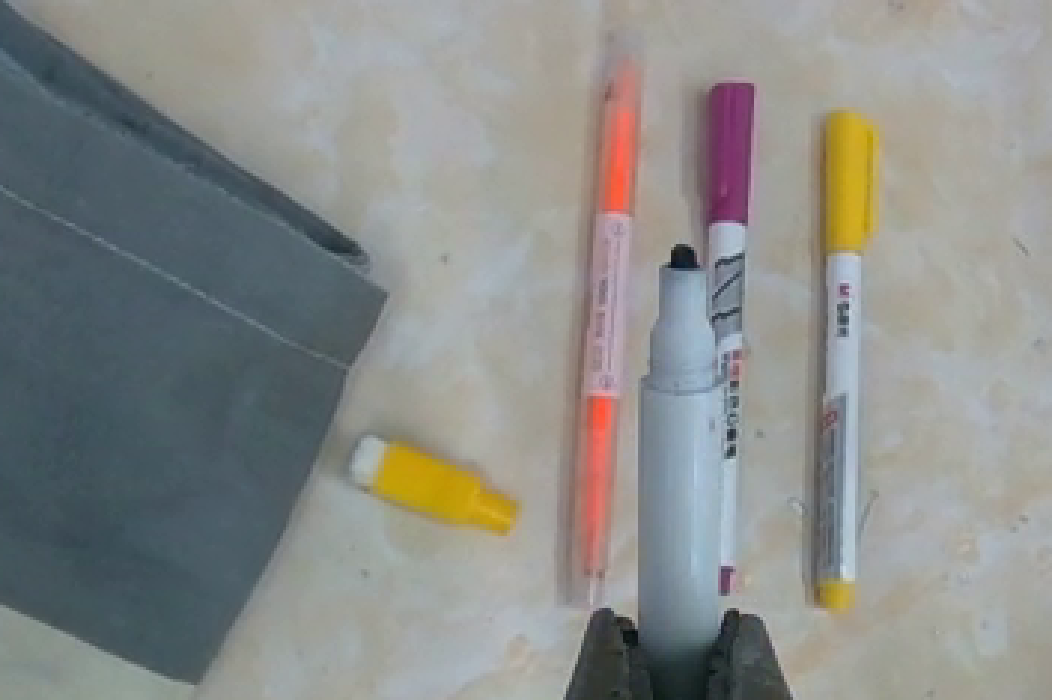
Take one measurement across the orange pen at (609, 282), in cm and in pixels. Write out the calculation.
Physical span ≈ 15.0 cm
Edge pixels: (589, 600), (624, 47)
Span in the image = √((624 − 589)² + (600 − 47)²) = 554 px
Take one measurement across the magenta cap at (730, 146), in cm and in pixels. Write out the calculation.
Physical span ≈ 3.8 cm
Edge pixels: (730, 84), (730, 221)
Span in the image = 221 − 84 = 137 px
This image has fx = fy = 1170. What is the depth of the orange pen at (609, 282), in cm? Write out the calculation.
Distance = focal length × physical span ÷ span in the image = 1170 × 15.0 ÷ 554 = 31.7 cm
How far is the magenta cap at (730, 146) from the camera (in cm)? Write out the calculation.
Distance = focal length × physical span ÷ span in the image = 1170 × 3.8 ÷ 137 = 32.5 cm
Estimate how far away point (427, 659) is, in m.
0.283
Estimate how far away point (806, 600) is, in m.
0.324
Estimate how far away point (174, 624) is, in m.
0.243
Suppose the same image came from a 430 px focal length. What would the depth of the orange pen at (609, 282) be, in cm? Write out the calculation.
Distance = focal length × physical span ÷ span in the image = 430 × 15.0 ÷ 554 = 11.6 cm
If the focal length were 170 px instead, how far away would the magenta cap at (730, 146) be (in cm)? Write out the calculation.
Distance = focal length × physical span ÷ span in the image = 170 × 3.8 ÷ 137 = 4.7 cm
